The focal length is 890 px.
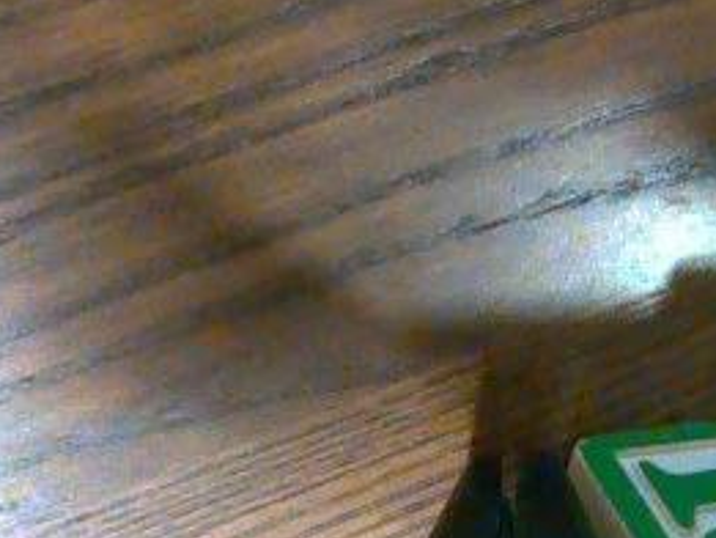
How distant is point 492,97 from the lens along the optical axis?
0.08m

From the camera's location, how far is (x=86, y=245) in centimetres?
7.6

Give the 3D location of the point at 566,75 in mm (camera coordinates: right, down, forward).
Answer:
(18, -17, 76)

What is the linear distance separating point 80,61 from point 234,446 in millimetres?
39

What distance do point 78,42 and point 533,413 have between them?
0.06 metres

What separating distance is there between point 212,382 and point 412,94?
0.104 ft

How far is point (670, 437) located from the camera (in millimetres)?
98

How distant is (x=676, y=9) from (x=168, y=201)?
4.7cm

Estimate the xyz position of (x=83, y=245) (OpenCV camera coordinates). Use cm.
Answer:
(-2.1, -0.2, 7.5)

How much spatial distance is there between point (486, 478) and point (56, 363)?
3.9 centimetres

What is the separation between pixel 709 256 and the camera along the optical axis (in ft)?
0.29

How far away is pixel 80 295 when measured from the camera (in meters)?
0.08

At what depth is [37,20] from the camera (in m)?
0.07

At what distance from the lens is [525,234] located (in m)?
0.08

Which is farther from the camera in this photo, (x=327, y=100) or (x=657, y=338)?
(x=657, y=338)

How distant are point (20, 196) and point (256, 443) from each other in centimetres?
3.2

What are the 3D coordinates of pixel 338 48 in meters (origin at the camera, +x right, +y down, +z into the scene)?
(-0.001, -0.018, 0.071)

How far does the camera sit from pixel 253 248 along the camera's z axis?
7.9cm

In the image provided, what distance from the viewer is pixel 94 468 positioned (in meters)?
0.09

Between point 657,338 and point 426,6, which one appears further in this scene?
point 657,338

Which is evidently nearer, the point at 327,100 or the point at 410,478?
the point at 327,100
